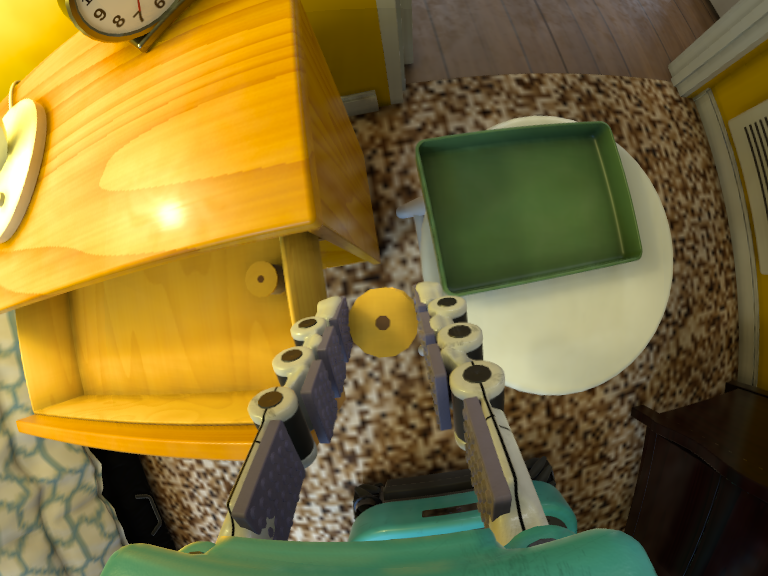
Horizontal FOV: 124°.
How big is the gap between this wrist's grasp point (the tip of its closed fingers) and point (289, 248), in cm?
13.1

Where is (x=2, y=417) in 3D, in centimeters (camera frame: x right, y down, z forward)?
(-77.1, 26.2, 38.3)

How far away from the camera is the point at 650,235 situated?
0.306m

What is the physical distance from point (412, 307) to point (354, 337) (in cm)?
3.0

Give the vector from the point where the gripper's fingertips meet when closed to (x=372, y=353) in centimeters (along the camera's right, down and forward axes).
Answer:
(-0.4, 1.2, 1.1)

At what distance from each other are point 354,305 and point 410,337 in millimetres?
29

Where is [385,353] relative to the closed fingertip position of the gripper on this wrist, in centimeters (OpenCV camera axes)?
(0.2, 1.2, 1.0)

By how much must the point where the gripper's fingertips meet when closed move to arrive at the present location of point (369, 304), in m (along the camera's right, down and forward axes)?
(-0.006, -0.011, 0.011)

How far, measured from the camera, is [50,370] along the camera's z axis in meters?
0.318

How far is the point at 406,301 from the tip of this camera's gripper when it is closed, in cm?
1.9

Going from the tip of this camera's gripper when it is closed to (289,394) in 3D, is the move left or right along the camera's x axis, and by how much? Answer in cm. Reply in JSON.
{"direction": "left", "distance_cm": 2.6}

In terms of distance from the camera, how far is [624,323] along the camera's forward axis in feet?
1.019

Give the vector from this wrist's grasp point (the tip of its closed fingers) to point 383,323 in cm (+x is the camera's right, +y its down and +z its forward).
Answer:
(0.1, -0.2, 1.0)

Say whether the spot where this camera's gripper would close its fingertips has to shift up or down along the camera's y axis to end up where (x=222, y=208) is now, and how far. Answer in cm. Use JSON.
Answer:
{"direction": "up", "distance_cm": 6.3}

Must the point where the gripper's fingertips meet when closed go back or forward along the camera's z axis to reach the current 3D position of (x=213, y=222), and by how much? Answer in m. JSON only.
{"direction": "forward", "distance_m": 0.037}

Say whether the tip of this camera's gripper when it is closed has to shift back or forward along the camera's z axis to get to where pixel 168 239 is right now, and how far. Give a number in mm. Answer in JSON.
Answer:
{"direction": "forward", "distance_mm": 40}

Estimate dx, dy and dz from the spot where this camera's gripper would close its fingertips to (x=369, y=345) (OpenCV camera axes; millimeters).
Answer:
(-6, 8, 11)

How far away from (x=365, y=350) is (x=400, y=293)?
30 mm

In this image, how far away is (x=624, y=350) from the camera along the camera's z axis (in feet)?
1.016

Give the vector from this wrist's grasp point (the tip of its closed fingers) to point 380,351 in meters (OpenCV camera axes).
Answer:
(-0.001, 0.011, 0.011)
